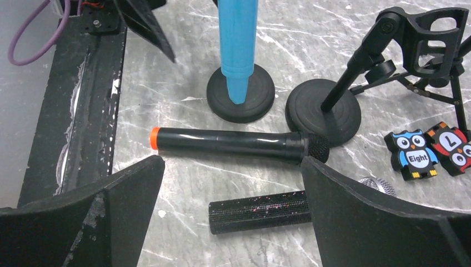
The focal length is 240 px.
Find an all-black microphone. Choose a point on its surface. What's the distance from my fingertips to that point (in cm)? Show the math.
Where the fingertips would meet: pixel (230, 162), depth ~ 14.9 cm
All-black microphone: pixel (285, 147), depth ~ 31.5 cm
Forward = object depth - fingertip depth = 31.5 - 14.9 = 16.6 cm
Right of the fingertips ~ 6.5 cm
Down from the fingertips ~ 0.1 cm
Total distance = sqrt(forward**2 + right**2 + down**2) = sqrt(16.6**2 + 6.5**2 + 0.1**2) = 17.8 cm
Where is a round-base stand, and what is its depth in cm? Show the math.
Position in the image: (336, 123)
Opposite edges: (289, 96), (359, 125)
Apparent span = sqrt((359 - 289)**2 + (125 - 96)**2) = 76 px
True span ~ 11.2 cm
Distance = focal length * true span / apparent span = 240 * 11.2 / 76 = 35.4 cm
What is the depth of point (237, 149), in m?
0.324
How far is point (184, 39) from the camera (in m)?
0.441
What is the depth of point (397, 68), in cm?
41.6
